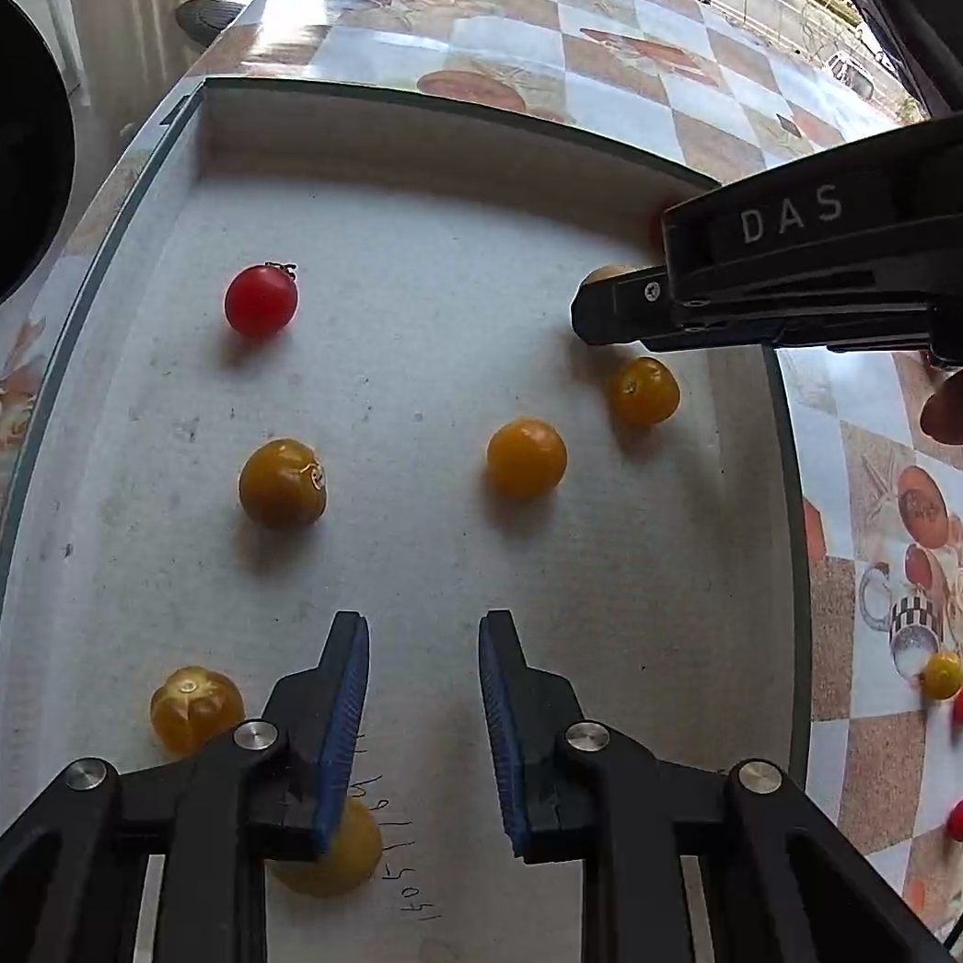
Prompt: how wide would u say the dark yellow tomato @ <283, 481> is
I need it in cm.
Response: 2.1 centimetres

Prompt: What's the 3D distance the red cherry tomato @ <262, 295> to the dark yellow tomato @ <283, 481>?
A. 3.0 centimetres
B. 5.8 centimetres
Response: B

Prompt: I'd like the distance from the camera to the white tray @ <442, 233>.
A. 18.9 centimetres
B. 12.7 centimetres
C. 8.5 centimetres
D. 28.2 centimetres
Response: A

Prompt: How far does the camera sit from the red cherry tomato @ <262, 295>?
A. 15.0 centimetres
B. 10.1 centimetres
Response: A

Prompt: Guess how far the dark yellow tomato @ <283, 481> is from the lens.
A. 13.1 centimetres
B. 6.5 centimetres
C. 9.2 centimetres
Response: A

